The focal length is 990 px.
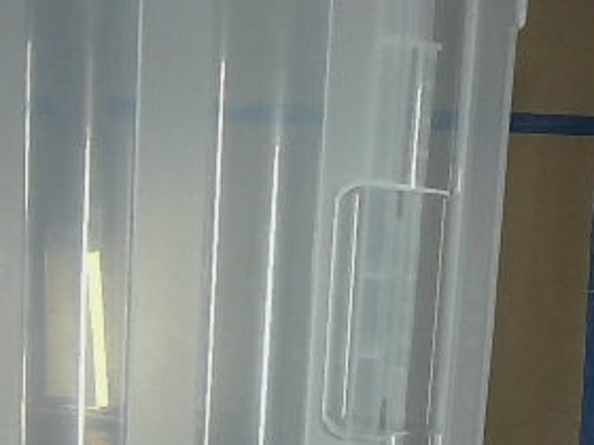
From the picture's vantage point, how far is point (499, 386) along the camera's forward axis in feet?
1.64

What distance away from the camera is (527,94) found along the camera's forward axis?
476mm

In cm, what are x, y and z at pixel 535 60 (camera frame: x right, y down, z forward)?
(11.6, -8.0, 47.3)

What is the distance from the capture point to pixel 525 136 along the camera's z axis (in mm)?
480

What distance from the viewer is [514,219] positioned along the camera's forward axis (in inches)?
19.15

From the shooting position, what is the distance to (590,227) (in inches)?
18.90

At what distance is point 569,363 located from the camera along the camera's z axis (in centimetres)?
49.2

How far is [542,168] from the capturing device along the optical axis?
0.48 meters

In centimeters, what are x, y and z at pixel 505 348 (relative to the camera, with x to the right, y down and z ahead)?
(10.7, 6.5, 49.7)

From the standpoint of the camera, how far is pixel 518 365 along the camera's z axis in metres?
0.50

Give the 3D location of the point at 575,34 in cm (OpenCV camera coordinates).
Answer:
(13.5, -9.2, 46.8)

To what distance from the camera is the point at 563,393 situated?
0.49m
